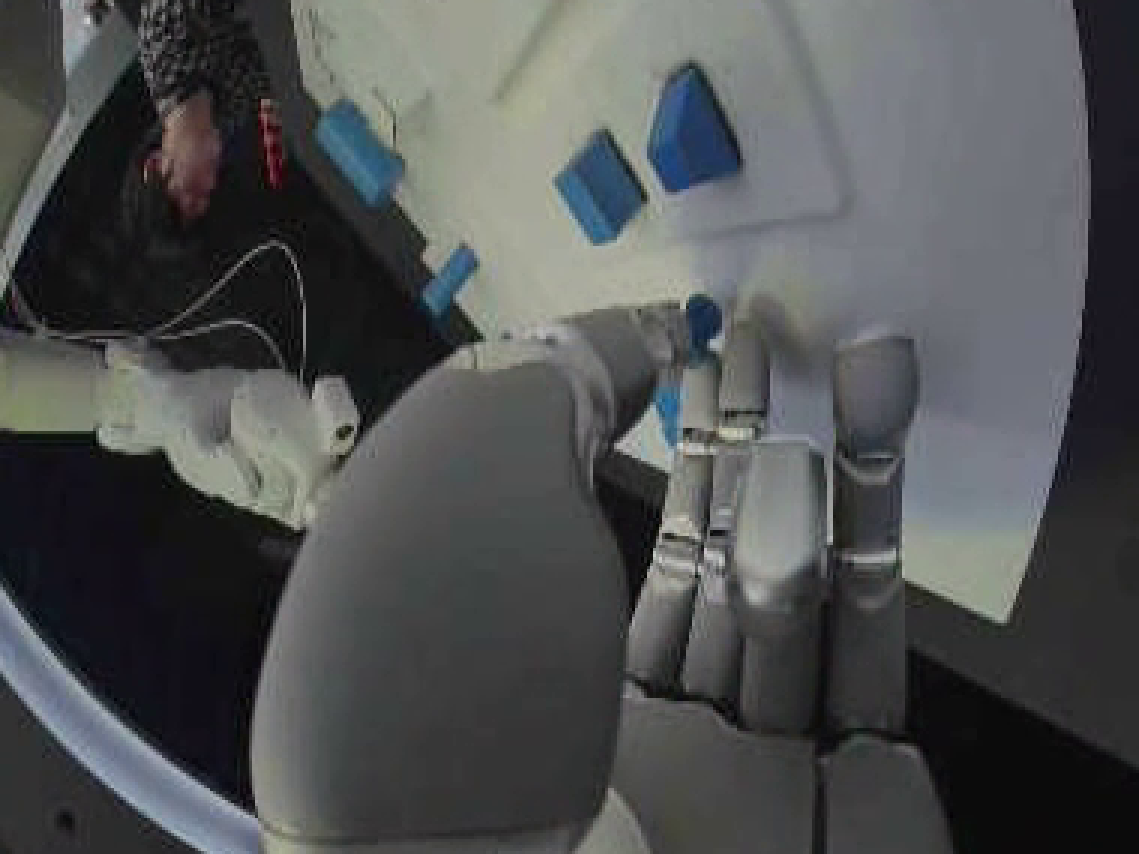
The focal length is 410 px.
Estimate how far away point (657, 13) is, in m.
0.07
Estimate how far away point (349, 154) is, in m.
0.21
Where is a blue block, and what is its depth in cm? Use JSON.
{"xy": [690, 142], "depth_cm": 7.5}
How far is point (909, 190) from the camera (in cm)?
6.4
